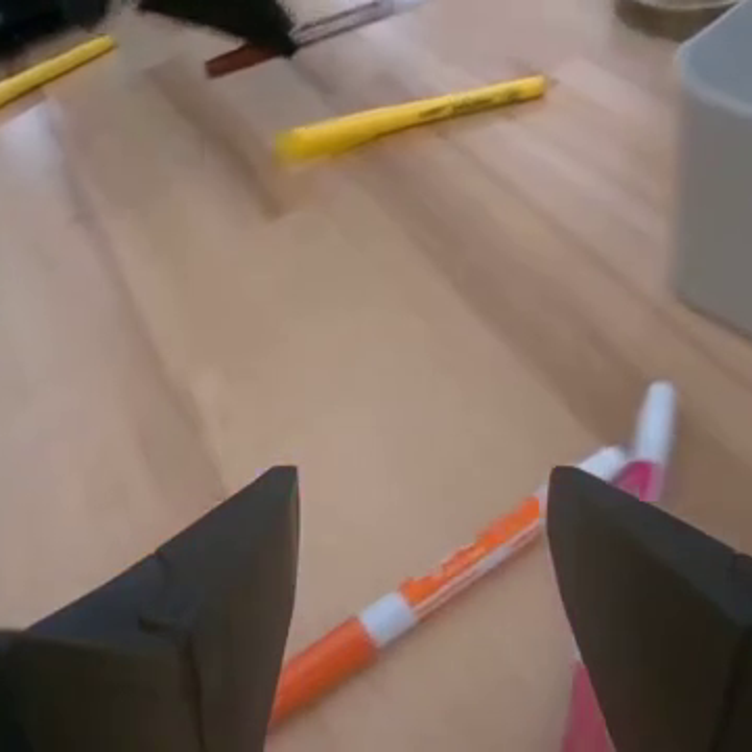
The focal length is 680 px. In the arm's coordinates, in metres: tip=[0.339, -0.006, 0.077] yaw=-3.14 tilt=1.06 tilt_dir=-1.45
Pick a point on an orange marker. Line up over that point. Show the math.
Orange marker: pixel (425, 608)
Spot straight below the gripper: (479, 665)
Offset right in the image ≈ -0.013 m
Offset up in the image ≈ 0.016 m
Image right, in the arm's axes = (cos(yaw), sin(yaw)) = (cos(-3.14), sin(-3.14)) = (-1.000, -0.002)
Image up, in the arm's axes = (-sin(yaw), cos(yaw)) = (0.002, -1.000)
Move = offset right * image right + offset up * image up = -0.013 * (-1.000, -0.002) + 0.016 * (0.002, -1.000) = (0.013, -0.016) m
Target = tip + move = (0.339, -0.006) + (0.013, -0.016) = (0.352, -0.022) m
Distance to move = sqrt(0.013^2 + (-0.016)^2) = 0.021 m
Lined up to begin with (within 0.02 m)? 0.021 >= 0.02, so no
